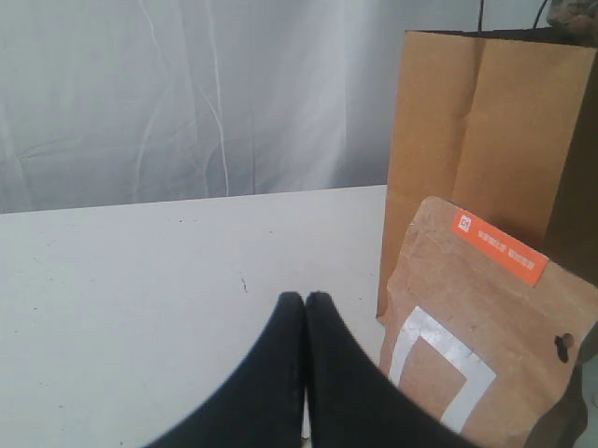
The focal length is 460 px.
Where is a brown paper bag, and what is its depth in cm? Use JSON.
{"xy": [482, 312], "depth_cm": 25.3}
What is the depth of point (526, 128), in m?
0.287
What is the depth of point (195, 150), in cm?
79.2
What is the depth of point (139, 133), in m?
0.760
